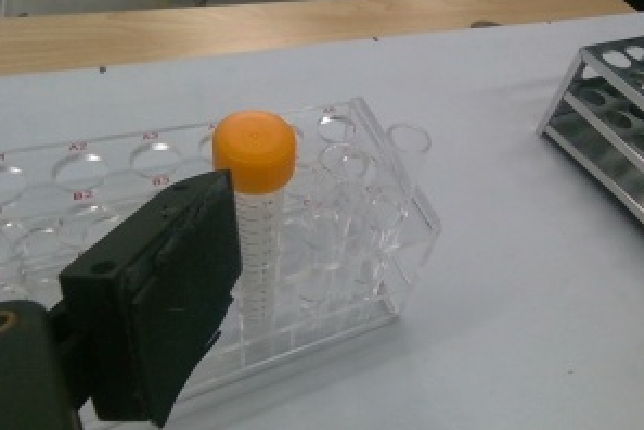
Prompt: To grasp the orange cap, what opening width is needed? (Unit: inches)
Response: Approx. 0.8 inches.

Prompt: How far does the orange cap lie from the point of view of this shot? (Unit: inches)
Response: Approx. 4.7 inches.

